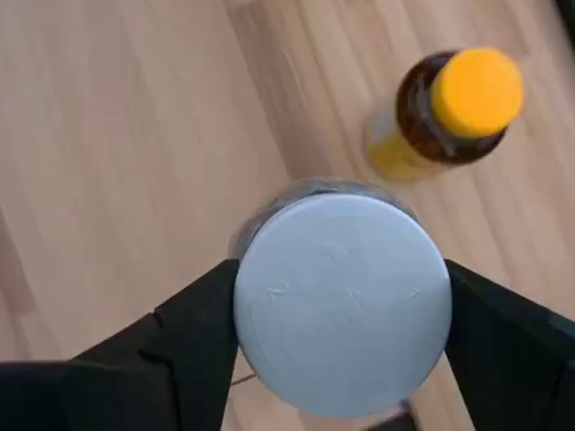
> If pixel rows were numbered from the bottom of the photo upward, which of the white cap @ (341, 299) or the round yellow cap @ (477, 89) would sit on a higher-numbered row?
the round yellow cap
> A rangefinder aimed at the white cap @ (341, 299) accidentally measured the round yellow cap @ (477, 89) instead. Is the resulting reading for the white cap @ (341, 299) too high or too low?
too high
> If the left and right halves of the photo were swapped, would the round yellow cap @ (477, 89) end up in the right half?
no
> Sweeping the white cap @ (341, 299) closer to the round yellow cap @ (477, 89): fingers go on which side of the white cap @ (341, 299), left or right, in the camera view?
left
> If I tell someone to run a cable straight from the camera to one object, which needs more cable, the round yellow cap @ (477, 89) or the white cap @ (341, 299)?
the round yellow cap
